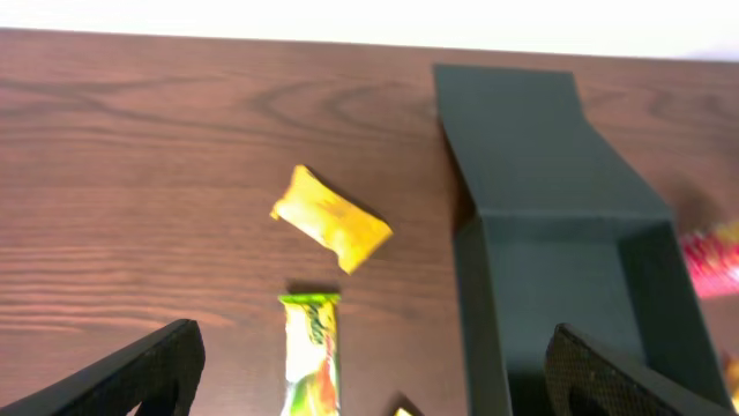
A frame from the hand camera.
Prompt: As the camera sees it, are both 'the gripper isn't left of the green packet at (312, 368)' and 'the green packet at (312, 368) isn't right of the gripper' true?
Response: yes

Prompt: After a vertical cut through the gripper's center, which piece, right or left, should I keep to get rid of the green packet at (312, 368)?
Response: right

